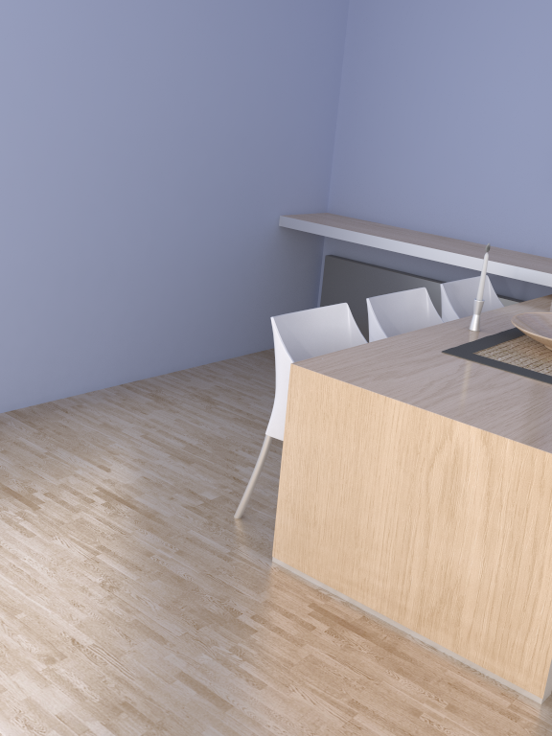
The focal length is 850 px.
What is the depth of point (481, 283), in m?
3.300
